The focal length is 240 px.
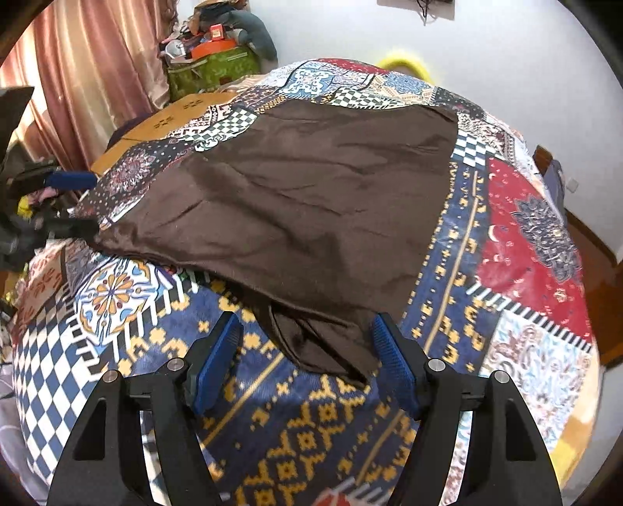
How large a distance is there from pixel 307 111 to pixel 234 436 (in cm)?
34.7

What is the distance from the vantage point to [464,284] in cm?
15.1

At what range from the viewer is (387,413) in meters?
0.10

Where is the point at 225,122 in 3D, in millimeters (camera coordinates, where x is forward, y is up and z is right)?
(464, 306, -178)

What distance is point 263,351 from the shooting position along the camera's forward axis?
11.1cm

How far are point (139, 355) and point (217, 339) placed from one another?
0.160ft

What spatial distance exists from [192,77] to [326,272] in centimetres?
171.1

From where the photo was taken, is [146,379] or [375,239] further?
[375,239]

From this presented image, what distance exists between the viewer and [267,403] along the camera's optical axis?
9.5 centimetres

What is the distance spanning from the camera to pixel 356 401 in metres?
0.10

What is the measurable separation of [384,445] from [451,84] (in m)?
1.49

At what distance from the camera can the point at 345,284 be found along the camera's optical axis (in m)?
0.14

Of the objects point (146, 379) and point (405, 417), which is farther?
point (405, 417)

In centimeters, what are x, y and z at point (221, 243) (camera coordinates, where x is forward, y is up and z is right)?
(13.7, 0.8, -4.9)

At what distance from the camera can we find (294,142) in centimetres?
22.7

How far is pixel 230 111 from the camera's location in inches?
18.87
